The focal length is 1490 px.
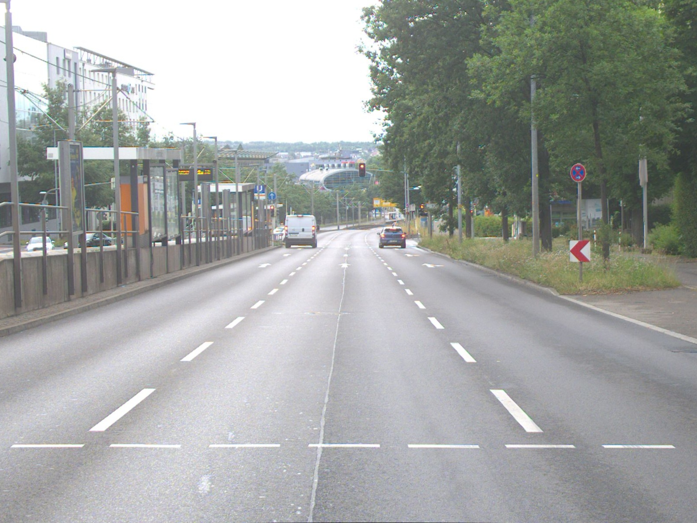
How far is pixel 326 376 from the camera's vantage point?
15.8 metres

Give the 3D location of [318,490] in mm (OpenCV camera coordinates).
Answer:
(-179, 1354, 8877)

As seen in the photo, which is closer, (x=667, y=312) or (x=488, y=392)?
(x=488, y=392)

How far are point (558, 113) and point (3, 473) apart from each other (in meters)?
28.4

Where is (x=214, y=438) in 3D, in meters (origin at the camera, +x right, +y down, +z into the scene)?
(-1.00, 1.30, 11.10)

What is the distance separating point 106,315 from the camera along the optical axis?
26370 millimetres

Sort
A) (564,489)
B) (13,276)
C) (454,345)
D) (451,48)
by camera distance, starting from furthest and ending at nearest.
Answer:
(451,48) > (13,276) > (454,345) > (564,489)

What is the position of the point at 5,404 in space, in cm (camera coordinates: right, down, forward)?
(-305, 126, 1329)

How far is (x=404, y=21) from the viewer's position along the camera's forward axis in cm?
4354

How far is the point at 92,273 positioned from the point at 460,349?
13099 millimetres

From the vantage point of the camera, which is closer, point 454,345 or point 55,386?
point 55,386

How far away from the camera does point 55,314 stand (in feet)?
81.5

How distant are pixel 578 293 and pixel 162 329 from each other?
1374 centimetres

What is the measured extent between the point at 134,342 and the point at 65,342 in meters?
0.94

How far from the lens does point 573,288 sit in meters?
34.6

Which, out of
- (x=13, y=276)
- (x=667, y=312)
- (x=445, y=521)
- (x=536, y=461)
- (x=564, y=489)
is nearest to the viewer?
(x=445, y=521)

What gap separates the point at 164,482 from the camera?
9241mm

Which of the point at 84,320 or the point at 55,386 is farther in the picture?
the point at 84,320

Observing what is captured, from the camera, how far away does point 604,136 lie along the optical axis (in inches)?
1499

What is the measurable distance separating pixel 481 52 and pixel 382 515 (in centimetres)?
3662

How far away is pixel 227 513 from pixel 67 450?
2.67 metres

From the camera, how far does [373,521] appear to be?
7.86m

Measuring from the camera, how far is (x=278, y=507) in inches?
331
